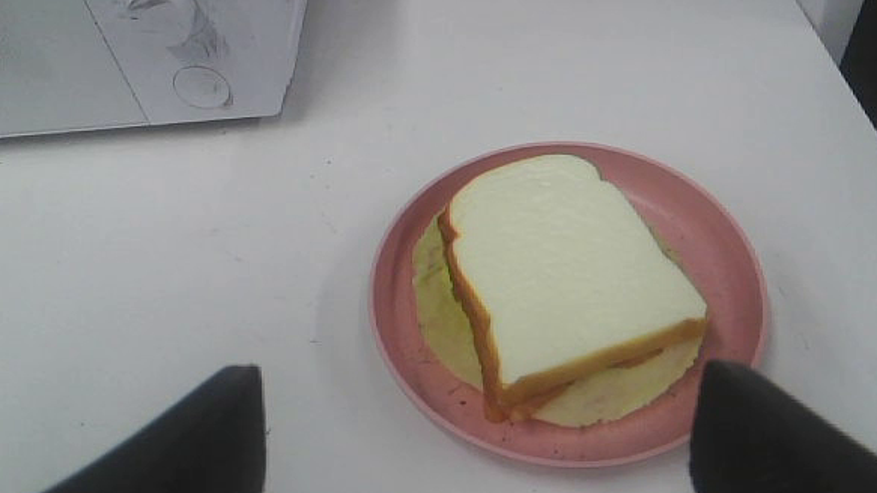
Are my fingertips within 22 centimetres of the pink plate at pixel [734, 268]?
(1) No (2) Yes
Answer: (1) No
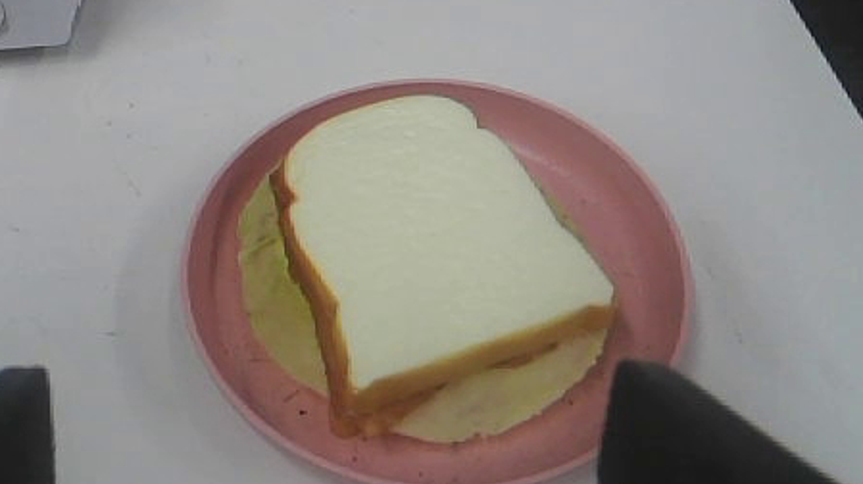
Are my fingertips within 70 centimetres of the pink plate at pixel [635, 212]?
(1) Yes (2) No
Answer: (1) Yes
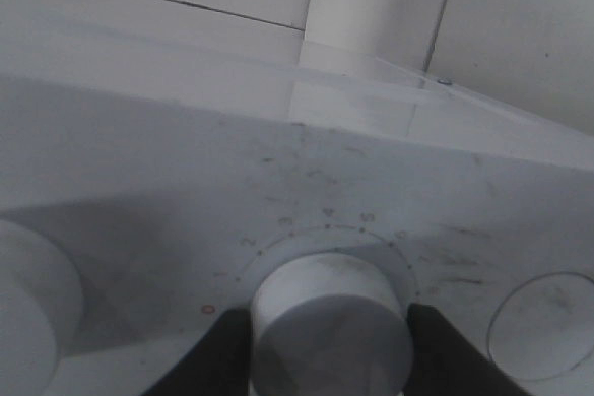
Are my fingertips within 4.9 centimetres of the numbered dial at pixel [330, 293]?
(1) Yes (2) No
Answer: (1) Yes
